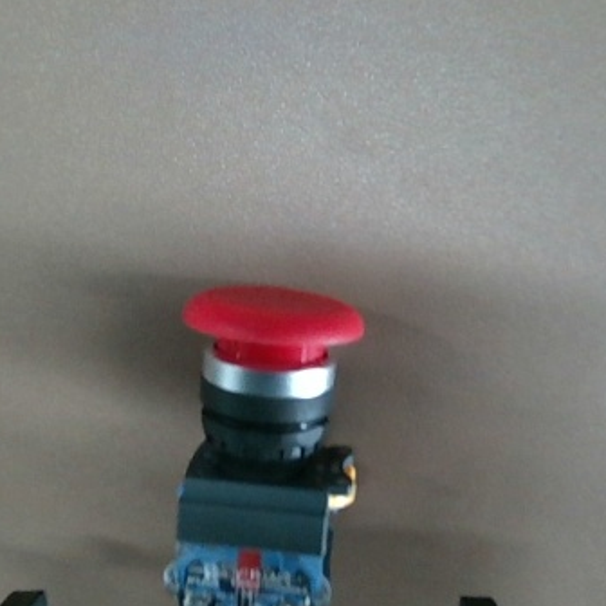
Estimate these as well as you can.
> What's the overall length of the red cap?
about 3.8 cm
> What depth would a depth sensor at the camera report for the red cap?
about 14.2 cm
